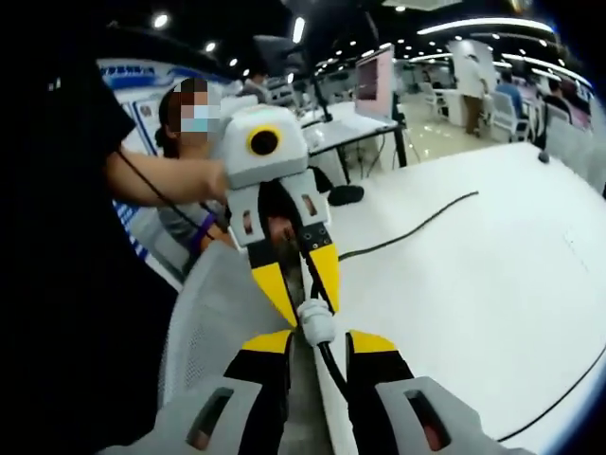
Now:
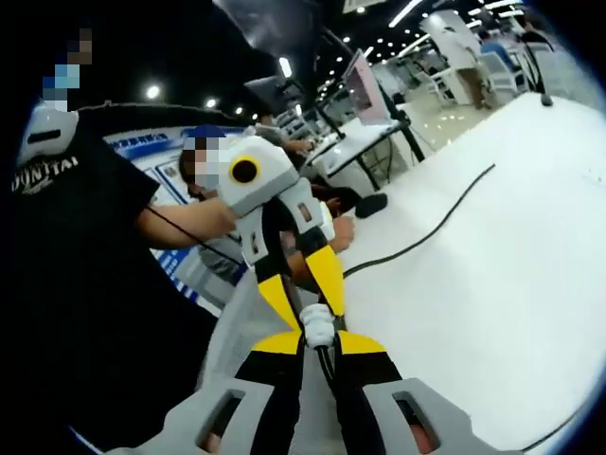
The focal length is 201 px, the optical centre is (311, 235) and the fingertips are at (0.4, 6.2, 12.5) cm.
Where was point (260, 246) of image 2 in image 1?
[255, 228]
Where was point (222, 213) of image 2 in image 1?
[206, 179]
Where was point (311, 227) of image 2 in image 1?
[315, 222]
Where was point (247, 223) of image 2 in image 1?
[240, 198]
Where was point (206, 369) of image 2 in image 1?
[169, 352]
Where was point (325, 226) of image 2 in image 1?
[328, 223]
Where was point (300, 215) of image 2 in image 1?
[304, 207]
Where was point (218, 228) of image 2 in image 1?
[196, 194]
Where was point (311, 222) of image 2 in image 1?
[315, 216]
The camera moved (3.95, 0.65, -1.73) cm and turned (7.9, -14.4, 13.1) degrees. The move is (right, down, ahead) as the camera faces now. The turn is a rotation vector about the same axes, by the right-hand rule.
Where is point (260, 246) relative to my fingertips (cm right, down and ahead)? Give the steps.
Same point in image 1: (255, 228)
Lens distortion: small
Without the rotation = (255, 228) rotated by (-7.9, 14.4, -13.1) degrees = (309, 262)
Disparity in x = 309 - 260 = 49 px
Pixels from centre = 309 - 311 = -2 px
Depth = (focal length * move right - pixels from centre * move ahead) / disparity = (201 * 3.95 - (-2) * (-1.73)) / 49 = (793.95 - 3.46) / 49 = 790.49 / 49 = 16.1 cm
Right of the camera = (x - centre x) * depth / focal length = (260 - 311) * 16.1 / 201 = -4.1 cm
Down from the camera = (y - centre y) * depth / focal length = (246 - 235) * 16.1 / 201 = 0.9 cm
Offset = (right, down, depth) - fingertips = (-4.1, 0.9, 16.1) - (0.4, 6.2, 12.5) = (-4.5, -5.3, 3.6) cm
If I closed now, would that point be between the fingertips? no
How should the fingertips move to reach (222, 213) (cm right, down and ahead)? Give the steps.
Same point in image 1: (206, 179)
Lens distortion: too large to triangulate
Depth: about 29.6 cm
Right of the camera: about -14.1 cm
Down from the camera: about -3.5 cm
Offset = (right, down, depth) - fingertips = (-14.1, -3.5, 29.6) - (0.4, 6.2, 12.5) = (-14.5, -9.7, 17.1) cm
If I closed now, would that point be between the fingertips? no
